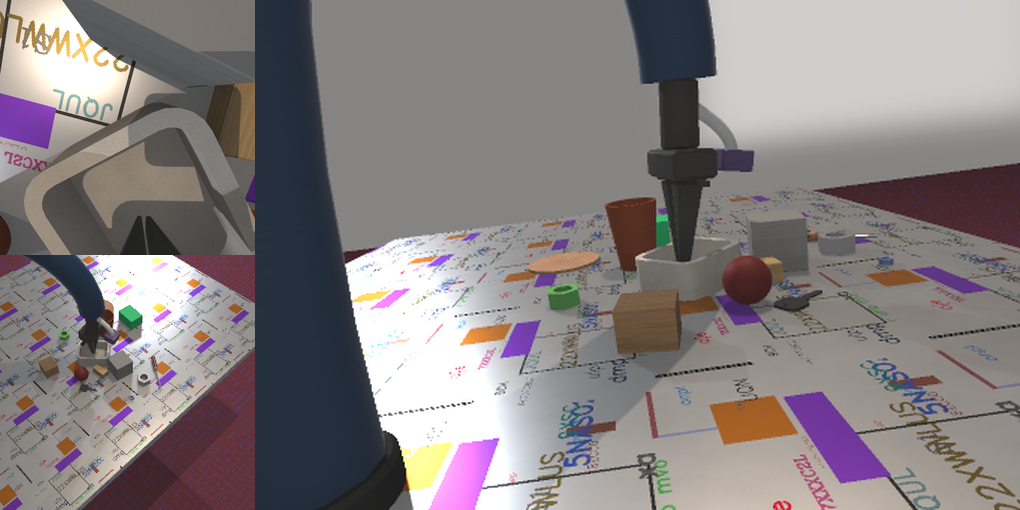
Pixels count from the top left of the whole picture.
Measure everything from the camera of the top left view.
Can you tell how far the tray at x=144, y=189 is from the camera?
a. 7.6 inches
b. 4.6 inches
b
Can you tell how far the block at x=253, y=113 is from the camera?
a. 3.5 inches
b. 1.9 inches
a
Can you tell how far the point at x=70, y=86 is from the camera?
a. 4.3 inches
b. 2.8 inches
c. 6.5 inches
a
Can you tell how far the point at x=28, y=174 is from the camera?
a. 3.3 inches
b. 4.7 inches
b
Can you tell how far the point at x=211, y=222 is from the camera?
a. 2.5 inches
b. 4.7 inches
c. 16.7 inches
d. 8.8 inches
b
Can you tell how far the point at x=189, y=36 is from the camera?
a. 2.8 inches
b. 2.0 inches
b
